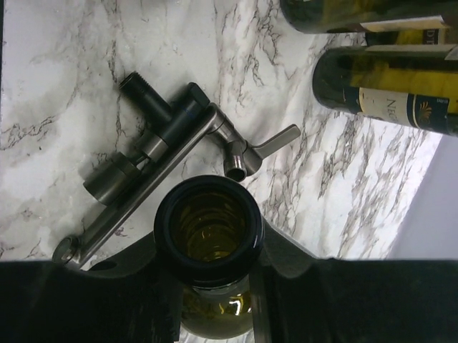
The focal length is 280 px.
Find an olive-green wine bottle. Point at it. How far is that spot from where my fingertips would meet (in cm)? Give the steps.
Where the fingertips would meet: at (220, 210), depth ≈ 14.9 cm
Olive-green wine bottle: at (403, 85), depth ≈ 24.6 cm
Forward = object depth - fingertip depth = 24.6 - 14.9 = 9.7 cm
Right of the fingertips ≈ 15.8 cm
Down from the fingertips ≈ -9.8 cm
Distance = √(forward² + right² + down²) = √(9.7² + 15.8² + (-9.8)²) = 21.0 cm
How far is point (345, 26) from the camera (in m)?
0.24
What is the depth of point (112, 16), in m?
0.21
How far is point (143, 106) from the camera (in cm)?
22.5
